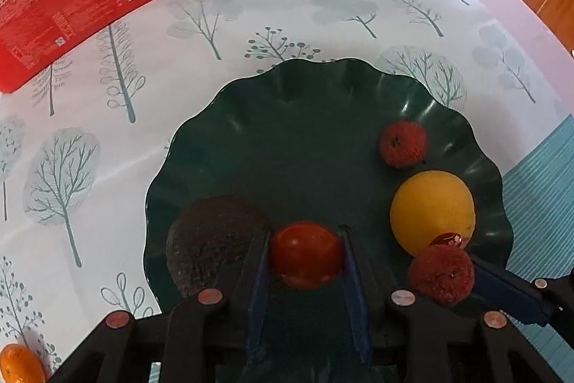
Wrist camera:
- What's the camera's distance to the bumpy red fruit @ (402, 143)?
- Its depth is about 19.4 cm.
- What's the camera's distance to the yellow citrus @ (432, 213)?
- Its depth is about 15.6 cm.
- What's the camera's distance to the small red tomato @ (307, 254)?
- Its depth is about 10.7 cm.
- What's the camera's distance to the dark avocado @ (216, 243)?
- Its depth is about 14.0 cm.
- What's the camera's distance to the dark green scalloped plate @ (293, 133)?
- Its depth is about 21.5 cm.
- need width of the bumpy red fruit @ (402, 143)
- Best guess: 3.4 cm.
